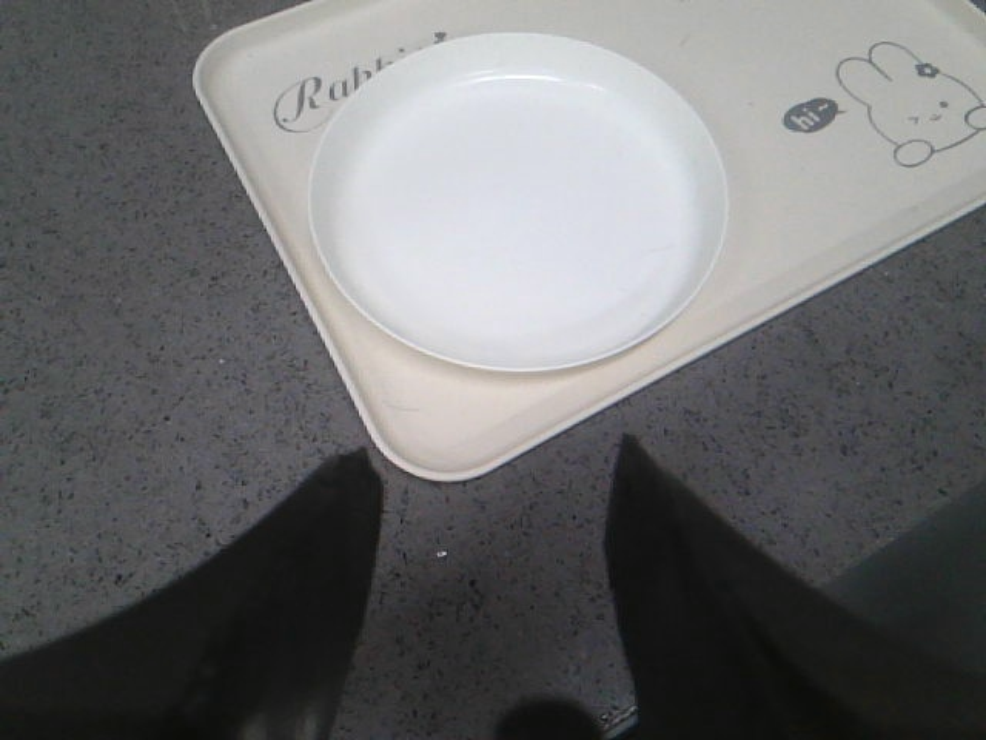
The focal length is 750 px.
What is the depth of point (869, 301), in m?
0.332
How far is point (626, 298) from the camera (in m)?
0.328
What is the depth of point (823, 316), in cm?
32.8
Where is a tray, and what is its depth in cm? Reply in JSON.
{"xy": [820, 99], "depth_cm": 38.4}
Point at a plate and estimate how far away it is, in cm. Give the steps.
Pixel: (518, 188)
Edge pixels: (310, 202), (726, 202)
Size in the image = 726 - 310 = 416 px
True size ≈ 18.4 cm
Distance from the camera = focal length · true size / size in the image = 750 · 18.4 / 416 = 33.2 cm
